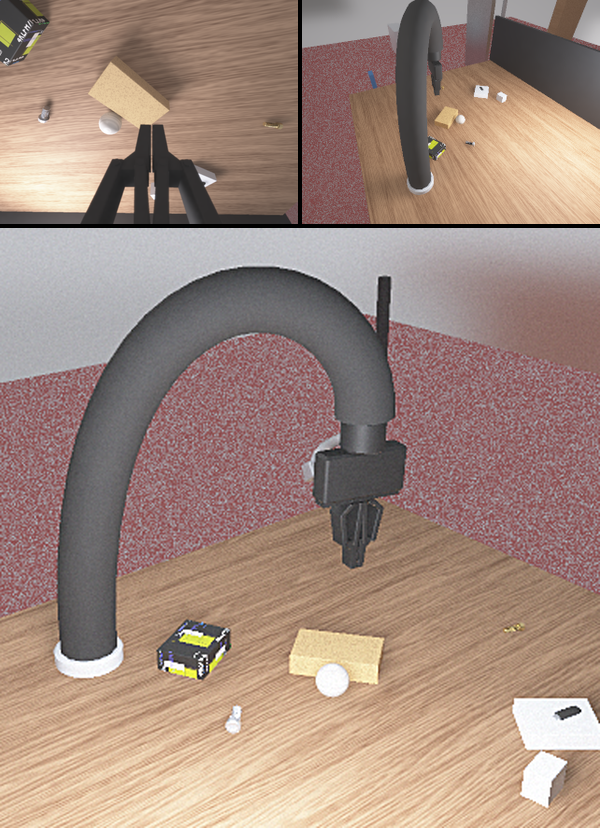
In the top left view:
Q: Depth of the surface at (175, 145) from the viewer (meters)? Roughly is fine.
A: 0.32
Q: Please tell me the depth of the ball at pixel (110, 122) as seen from the camera. Give it in meters. Roughly is fine.
A: 0.24
Q: In this photo, does the box at pixel (129, 94) lie less than 0.5 m from the point the shot was taken from? True or false?
A: True
